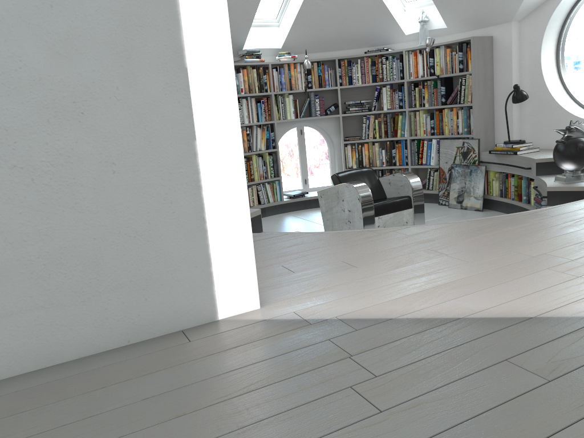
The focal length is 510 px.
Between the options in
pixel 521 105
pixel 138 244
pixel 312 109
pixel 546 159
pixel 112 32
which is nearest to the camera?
pixel 112 32

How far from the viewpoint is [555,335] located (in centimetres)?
145

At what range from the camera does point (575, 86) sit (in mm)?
22998

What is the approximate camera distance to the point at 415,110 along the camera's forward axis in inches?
276

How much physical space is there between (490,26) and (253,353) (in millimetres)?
5831

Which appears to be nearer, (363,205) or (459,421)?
(459,421)

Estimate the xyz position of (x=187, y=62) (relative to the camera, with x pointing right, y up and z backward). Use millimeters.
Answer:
(-337, 455, -1626)

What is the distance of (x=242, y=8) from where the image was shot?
5.97 m

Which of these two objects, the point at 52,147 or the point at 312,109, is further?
the point at 312,109

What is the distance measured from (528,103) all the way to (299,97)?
299 cm

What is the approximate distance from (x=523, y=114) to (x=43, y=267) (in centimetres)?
586

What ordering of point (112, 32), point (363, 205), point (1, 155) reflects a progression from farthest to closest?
point (363, 205) → point (112, 32) → point (1, 155)

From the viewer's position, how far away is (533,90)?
587 cm

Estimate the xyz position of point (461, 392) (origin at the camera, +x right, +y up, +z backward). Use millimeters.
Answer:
(405, -453, -1212)

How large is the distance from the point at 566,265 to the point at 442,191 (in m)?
4.68

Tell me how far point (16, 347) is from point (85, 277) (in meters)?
0.27

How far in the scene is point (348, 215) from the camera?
4956mm

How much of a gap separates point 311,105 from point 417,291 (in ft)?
17.7

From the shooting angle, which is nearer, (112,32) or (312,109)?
(112,32)

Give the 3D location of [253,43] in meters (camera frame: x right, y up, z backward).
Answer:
(-0.52, 2.15, -6.78)

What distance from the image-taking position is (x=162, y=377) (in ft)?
4.64

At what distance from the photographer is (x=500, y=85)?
6.11 m

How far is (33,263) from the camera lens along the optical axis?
149cm
